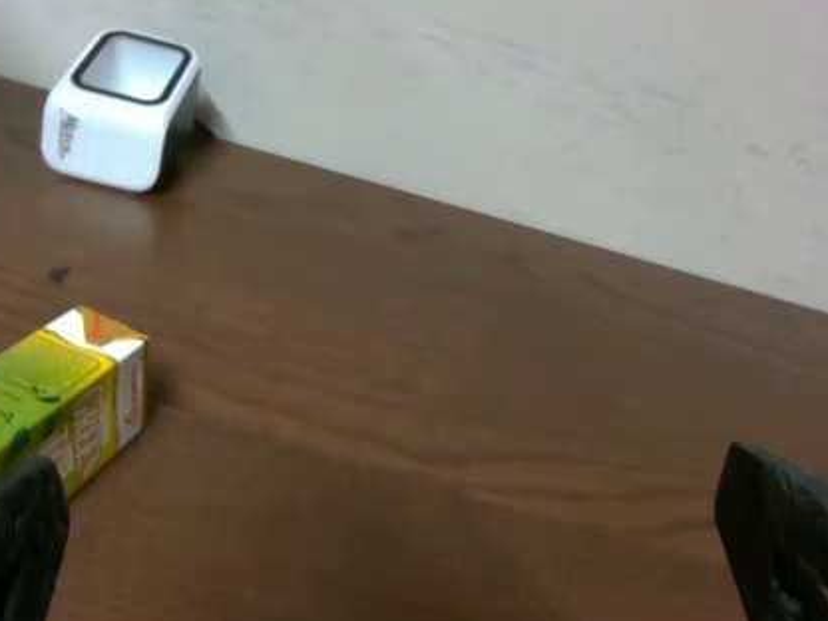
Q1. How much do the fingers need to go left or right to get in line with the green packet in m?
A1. left 0.118 metres

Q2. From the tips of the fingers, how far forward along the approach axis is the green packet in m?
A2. 0.118 metres

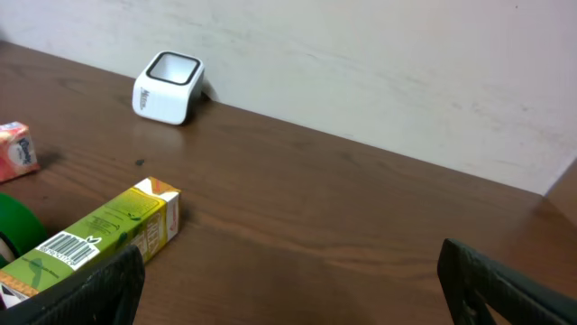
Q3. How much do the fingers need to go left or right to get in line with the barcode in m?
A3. left 0.148 metres

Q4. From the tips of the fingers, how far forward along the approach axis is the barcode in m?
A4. 0.081 metres

